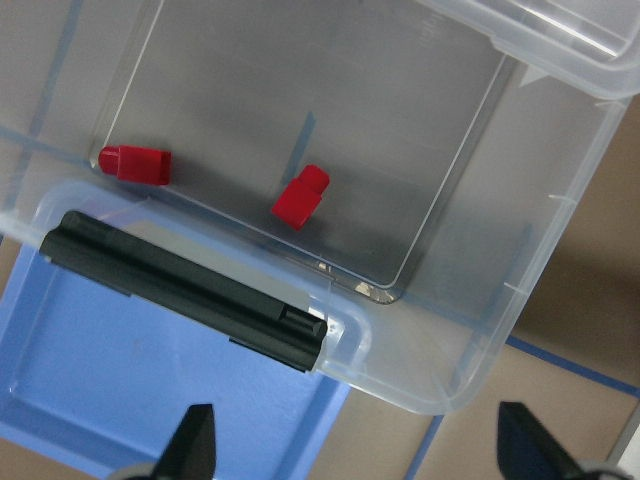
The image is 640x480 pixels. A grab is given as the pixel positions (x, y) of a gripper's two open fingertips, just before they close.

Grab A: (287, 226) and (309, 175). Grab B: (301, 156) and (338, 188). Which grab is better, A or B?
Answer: B

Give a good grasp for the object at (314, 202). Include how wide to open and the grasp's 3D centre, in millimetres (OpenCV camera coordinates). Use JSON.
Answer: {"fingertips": [[280, 177], [325, 210]], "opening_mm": 53, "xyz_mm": [-20, -43, 437]}

